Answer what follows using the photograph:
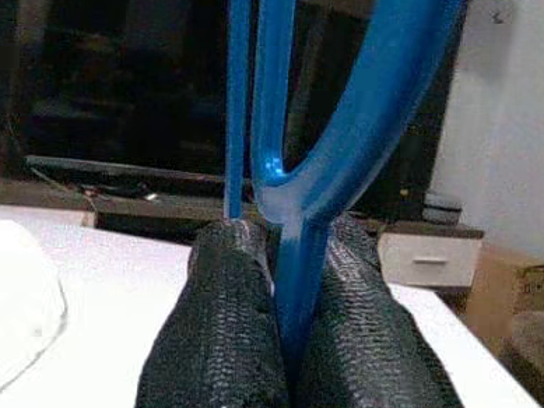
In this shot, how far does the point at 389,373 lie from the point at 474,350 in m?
0.627

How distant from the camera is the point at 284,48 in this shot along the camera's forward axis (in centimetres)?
9.4

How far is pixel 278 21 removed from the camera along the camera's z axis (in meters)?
0.093

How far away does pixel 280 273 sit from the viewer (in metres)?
0.072

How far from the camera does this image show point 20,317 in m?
0.451

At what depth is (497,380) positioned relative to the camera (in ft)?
1.862

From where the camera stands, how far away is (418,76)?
0.061 metres

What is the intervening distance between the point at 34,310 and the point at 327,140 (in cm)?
46.6

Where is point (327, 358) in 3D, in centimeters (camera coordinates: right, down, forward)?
(0.6, 1.7, 6.5)

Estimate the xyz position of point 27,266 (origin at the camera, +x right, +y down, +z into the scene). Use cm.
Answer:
(-24.9, 6.3, 56.0)

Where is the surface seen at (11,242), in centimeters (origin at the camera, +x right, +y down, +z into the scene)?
(-29.2, 4.3, 61.5)

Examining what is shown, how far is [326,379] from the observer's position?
6.4 centimetres

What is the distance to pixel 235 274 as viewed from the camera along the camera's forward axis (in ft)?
0.241

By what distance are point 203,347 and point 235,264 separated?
1.6cm

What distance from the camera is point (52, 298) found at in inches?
19.58
